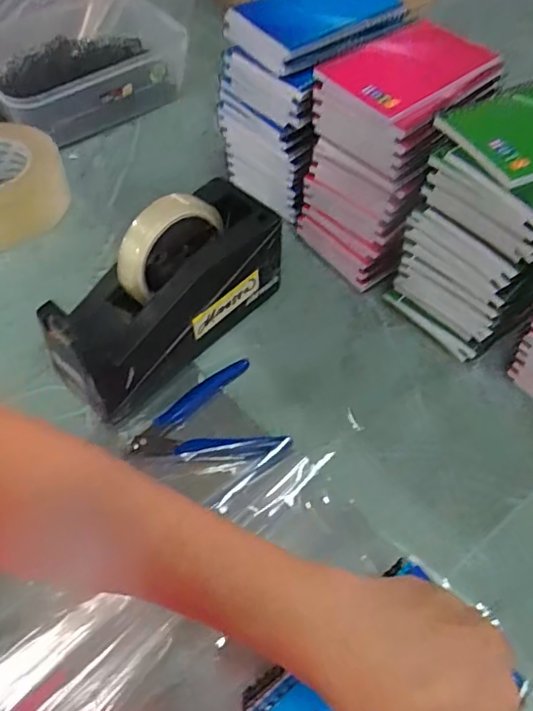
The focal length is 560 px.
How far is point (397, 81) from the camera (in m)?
0.448
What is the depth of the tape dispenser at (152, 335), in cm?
45.1
